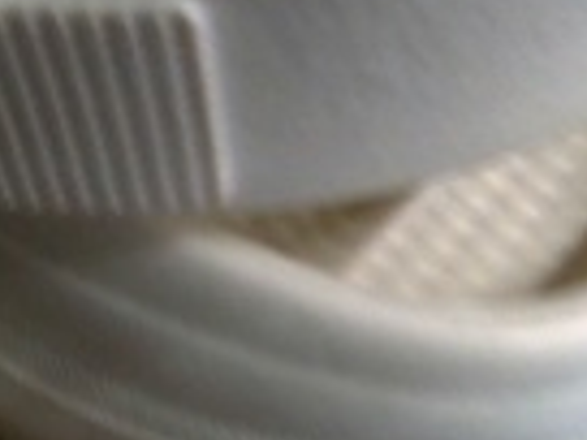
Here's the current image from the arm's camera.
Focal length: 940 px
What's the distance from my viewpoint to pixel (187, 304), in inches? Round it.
3 in
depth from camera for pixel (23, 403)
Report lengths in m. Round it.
0.08 m
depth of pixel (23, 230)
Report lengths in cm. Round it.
7 cm
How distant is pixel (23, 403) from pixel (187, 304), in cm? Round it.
2 cm
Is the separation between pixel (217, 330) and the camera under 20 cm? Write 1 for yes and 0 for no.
1
